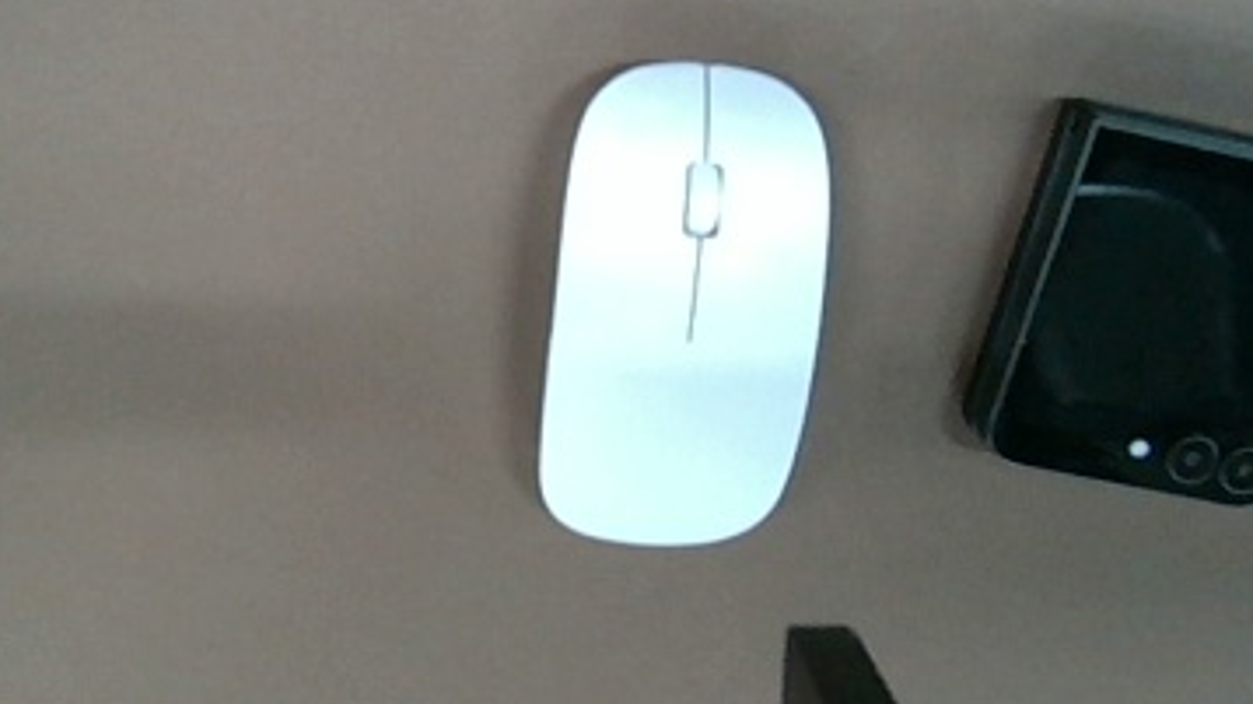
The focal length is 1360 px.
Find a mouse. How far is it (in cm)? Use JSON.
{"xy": [694, 222], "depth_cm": 27.8}
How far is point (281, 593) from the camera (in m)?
0.323
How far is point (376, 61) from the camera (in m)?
0.292
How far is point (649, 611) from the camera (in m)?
0.326
